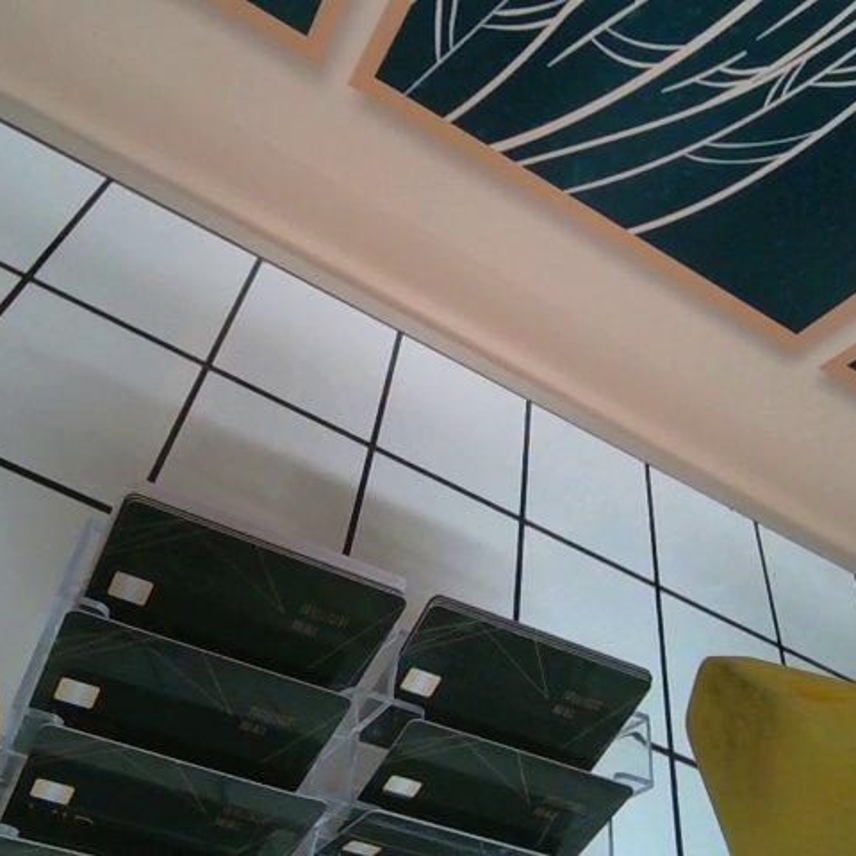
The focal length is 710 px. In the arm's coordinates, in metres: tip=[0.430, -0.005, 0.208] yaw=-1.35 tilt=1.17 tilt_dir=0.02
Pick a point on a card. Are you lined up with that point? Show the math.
Card: pixel (127, 685)
Where the gripper would land if it went straight down: (106, 843)
Error right in the picture ≈ -0.008 m (measured parallel to the ground, though from here the point appears right of the landing spot)
Error up in the picture ≈ 0.034 m
Picture right, in the arm's axes = (cos(yaw), sin(yaw)) = (cos(-1.35), sin(-1.35)) = (0.219, -0.976)
Picture up, in the arm's axes = (-sin(yaw), cos(yaw)) = (0.976, 0.219)
Move = error right * picture right + error up * picture up = -0.008 * (0.219, -0.976) + 0.034 * (0.976, 0.219) = (0.031, 0.015) m
Target = tip + move = (0.430, -0.005) + (0.031, 0.015) = (0.461, 0.010) m
Length of the move = sqrt(0.031^2 + 0.015^2) = 0.034 m
Lined up (within 0.02 m)? 0.034 >= 0.02, so no
